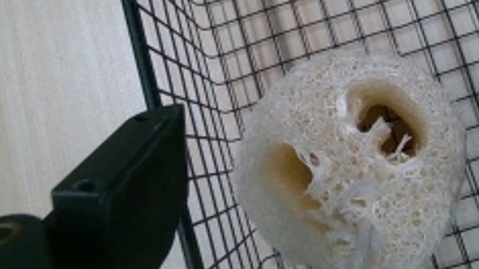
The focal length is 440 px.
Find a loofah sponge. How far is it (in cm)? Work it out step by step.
Location: (347, 176)
Edge pixels: (300, 262), (406, 62)
Span in pixels = sqrt((406 - 300)**2 + (262 - 62)**2) = 226 px
True span ~ 6.0 cm
Depth = focal length * true span / span in pixels = 440 * 6.0 / 226 = 11.7 cm
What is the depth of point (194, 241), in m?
0.117
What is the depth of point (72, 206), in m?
0.062
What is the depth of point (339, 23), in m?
0.203
